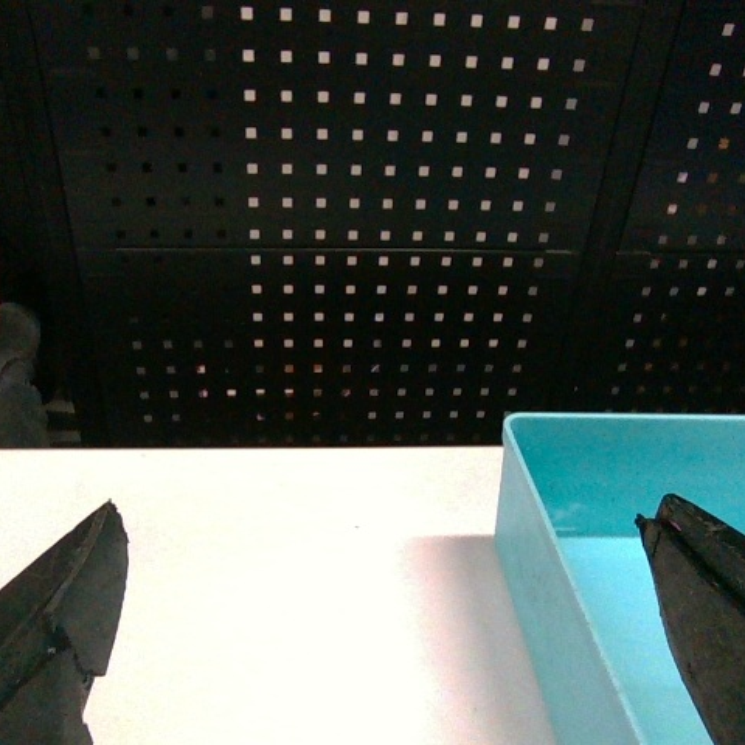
### Starting from the current fingertip position, how should the arm move in the gripper frame to reach the box at (x=587, y=658)? Answer in m.
0.096m right; 0.156m down; 0.089m forward

